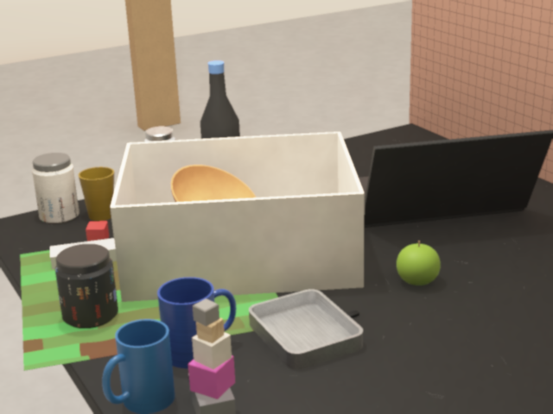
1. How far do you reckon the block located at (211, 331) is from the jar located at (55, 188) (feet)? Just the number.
2.4
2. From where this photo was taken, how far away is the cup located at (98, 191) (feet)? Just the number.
5.7
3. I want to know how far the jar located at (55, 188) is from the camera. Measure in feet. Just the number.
5.7
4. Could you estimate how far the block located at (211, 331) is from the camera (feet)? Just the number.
3.7
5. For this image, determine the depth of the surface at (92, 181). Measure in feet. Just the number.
5.7
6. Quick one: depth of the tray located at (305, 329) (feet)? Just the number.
4.5
